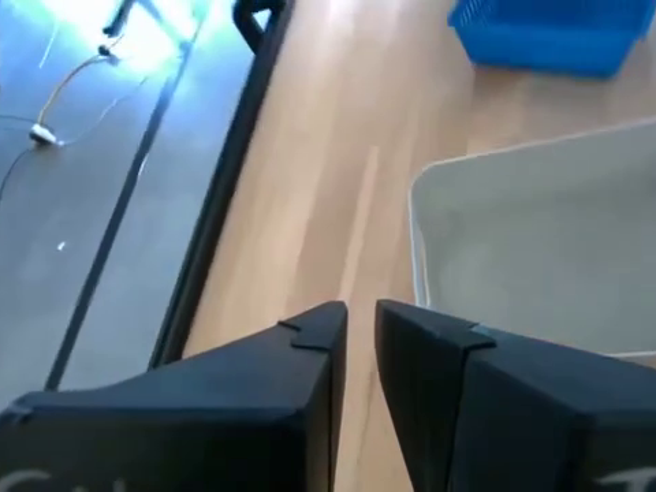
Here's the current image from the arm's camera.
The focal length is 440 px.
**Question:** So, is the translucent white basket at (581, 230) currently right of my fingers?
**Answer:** Yes.

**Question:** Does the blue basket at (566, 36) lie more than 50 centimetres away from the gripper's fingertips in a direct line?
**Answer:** No.

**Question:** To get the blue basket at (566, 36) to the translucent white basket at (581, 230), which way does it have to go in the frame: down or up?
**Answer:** down

